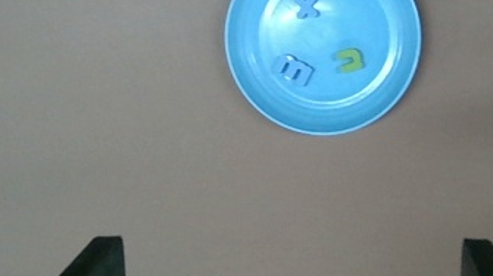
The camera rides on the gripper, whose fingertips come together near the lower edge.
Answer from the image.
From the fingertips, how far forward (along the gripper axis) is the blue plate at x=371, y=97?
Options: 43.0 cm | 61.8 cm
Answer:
43.0 cm
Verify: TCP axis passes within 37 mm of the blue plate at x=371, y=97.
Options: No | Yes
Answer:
No
